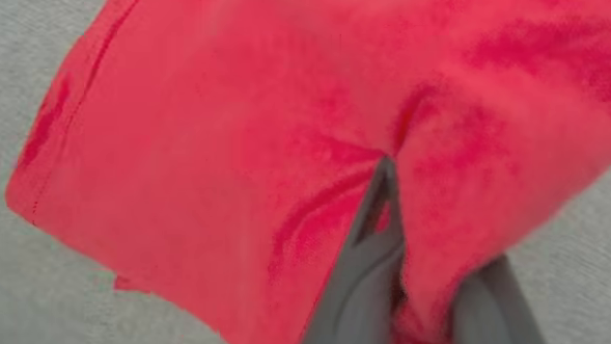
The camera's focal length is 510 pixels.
Distance, the surface at <90, 309> to the surface at <16, 236>? Reply in plain English. -> Roughly 5.0 centimetres in a straight line.
How far apart are the surface at <87, 46> and the surface at <15, 294> in real space, point to point? Reply in plain English. -> It comes to 11.9 centimetres.
Depth reading at the surface at <15, 294>? Reply in plain English. -> 26.5 centimetres or so.
Tell me the distance between the camera and the surface at <87, 46>. Reply in plain English. -> I'd say 25.4 centimetres.
Please report the distance between the lens and the surface at <7, 302>. Reply in plain English. -> The surface at <7, 302> sits about 26.6 centimetres away.
What distance separates the surface at <117, 34> from the surface at <7, 302>? Reply in plain English. -> Approximately 13.4 centimetres.
